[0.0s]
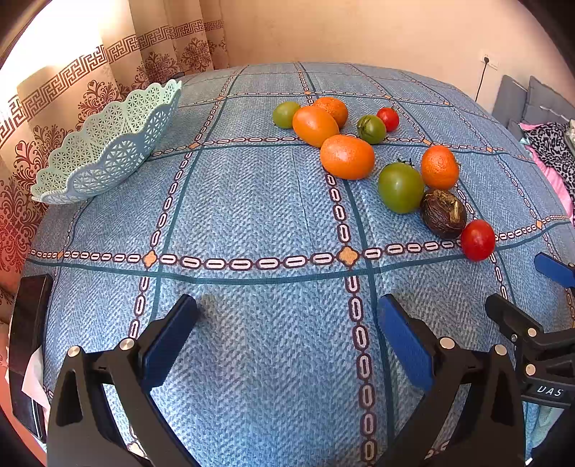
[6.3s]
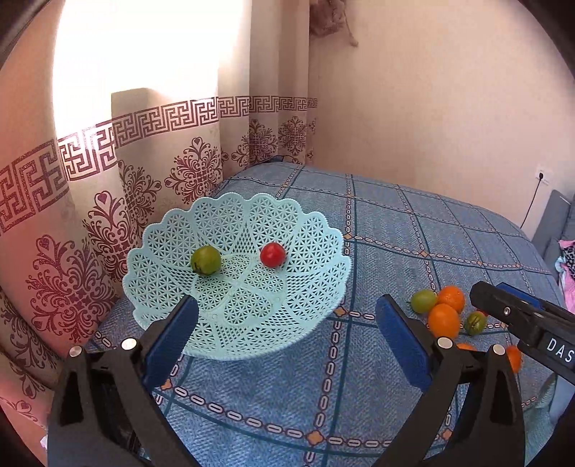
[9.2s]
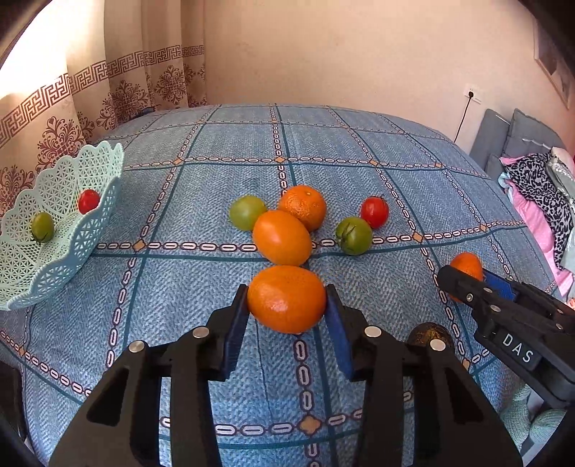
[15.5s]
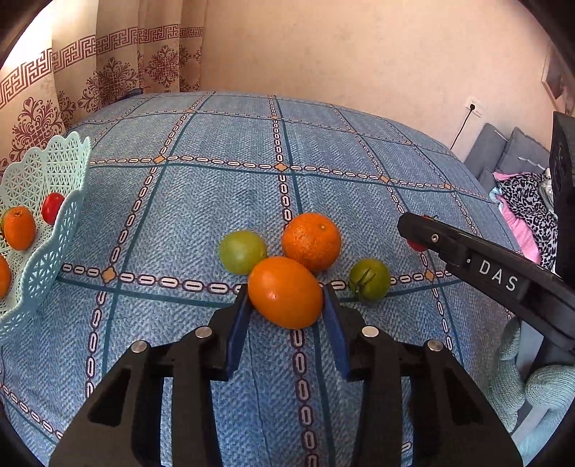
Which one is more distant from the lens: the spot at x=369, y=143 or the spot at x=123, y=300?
The spot at x=369, y=143 is the farther one.
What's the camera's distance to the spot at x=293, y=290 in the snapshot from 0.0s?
The depth is 4.7 inches.
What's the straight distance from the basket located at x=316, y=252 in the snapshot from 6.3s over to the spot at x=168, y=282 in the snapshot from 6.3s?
That's roughly 6.5 inches.
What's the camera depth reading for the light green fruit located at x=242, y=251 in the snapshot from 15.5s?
Around 4.8 inches.
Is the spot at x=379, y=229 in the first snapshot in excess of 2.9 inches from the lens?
yes
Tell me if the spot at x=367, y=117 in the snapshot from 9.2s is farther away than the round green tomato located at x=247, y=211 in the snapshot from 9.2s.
yes
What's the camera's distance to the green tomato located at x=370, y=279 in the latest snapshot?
About 5.0 inches from the camera.
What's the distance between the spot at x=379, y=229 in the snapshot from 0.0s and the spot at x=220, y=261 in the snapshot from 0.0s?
Estimated: 4.1 inches.
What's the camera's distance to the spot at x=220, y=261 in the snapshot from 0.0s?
Around 5.1 inches.
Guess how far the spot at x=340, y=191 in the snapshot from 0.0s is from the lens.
Maybe 6.2 inches.
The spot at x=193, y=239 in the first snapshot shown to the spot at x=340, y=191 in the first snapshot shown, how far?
Looks like 4.3 inches.
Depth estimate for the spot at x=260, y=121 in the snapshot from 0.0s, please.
I'd estimate 8.7 inches.
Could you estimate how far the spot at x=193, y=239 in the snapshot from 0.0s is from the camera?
Its depth is about 5.4 inches.
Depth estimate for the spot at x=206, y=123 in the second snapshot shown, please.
Looks like 13.3 inches.
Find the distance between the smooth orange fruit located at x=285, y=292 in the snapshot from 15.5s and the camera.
Approximately 4.1 inches.
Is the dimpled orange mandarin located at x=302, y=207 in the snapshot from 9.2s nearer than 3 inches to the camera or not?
no
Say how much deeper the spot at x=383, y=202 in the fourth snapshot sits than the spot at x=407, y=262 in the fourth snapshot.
My estimate is 1.8 inches.
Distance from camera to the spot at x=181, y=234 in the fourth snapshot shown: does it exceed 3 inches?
yes
